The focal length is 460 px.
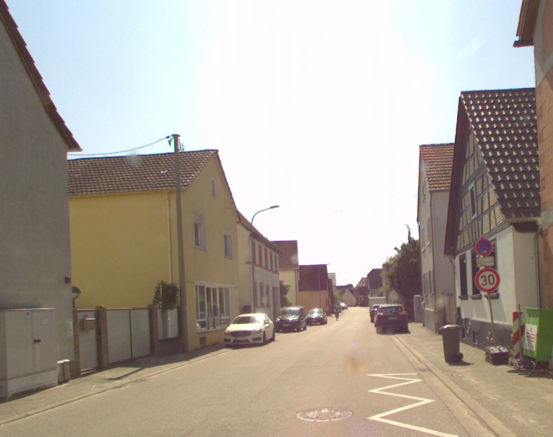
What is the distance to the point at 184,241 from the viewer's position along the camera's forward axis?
19.8 meters

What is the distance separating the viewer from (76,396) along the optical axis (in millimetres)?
9371

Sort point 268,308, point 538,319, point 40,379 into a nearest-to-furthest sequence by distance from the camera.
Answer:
point 538,319, point 40,379, point 268,308

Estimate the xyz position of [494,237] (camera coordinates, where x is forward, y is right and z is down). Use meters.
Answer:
(11.36, 5.72, 0.44)

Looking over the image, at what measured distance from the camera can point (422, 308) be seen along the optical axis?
27105 millimetres

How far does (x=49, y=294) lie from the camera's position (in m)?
11.7

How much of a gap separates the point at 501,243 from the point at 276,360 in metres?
7.22

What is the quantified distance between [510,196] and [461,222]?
5088 mm

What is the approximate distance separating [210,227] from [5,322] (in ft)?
44.7

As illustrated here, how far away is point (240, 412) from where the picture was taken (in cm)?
653

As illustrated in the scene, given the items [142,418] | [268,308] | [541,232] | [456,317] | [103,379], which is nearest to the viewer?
[142,418]

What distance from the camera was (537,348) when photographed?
7.93m

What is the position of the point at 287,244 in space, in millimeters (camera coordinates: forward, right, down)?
(63612, 1878, 3591)

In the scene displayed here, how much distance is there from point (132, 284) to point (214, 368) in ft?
27.7

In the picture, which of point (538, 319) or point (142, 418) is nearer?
point (142, 418)

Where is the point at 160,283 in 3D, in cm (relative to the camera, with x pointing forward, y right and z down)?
(1967, -465, 272)

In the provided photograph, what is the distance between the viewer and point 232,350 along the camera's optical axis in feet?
61.5

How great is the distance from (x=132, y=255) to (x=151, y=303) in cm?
322

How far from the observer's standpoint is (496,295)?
10.9 meters

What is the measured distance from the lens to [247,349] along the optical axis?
61.2ft

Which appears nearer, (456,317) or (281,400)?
(281,400)

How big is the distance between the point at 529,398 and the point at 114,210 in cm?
1808

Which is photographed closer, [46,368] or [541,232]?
[541,232]
